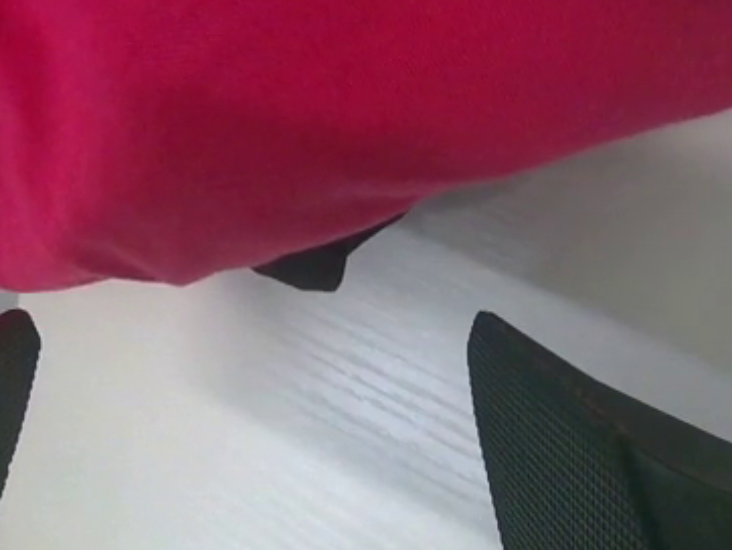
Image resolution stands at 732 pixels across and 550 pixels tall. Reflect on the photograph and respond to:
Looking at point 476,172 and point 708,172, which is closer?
point 476,172

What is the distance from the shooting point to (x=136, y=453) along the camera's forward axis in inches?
8.99

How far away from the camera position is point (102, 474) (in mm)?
236

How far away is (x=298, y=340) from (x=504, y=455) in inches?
3.07

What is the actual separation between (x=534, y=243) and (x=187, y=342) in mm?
96

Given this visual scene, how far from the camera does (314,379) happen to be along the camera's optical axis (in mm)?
197

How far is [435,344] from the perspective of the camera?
0.598 ft

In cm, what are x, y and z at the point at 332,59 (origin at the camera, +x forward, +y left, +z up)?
(11.0, 0.5, 3.0)

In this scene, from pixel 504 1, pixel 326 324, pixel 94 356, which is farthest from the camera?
pixel 94 356

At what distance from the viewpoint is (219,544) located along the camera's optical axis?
0.734 feet

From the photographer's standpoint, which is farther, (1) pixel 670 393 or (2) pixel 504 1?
(1) pixel 670 393

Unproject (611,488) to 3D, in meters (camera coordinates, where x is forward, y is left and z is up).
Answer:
(0.089, -0.026, -0.023)

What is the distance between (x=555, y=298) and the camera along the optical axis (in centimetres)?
16.9

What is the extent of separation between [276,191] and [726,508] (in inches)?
3.06

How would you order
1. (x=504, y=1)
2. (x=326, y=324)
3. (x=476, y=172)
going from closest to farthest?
(x=504, y=1) → (x=476, y=172) → (x=326, y=324)

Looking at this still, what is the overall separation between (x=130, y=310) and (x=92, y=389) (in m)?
0.032

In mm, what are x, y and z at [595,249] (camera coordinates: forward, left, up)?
(164, -45, 5)

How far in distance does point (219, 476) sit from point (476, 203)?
10.6 centimetres

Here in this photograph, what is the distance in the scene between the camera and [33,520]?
25.5 centimetres

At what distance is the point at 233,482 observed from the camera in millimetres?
216

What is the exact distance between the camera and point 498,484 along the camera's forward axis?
0.436ft

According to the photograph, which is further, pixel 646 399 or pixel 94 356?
pixel 94 356

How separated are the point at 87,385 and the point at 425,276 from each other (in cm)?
11.2
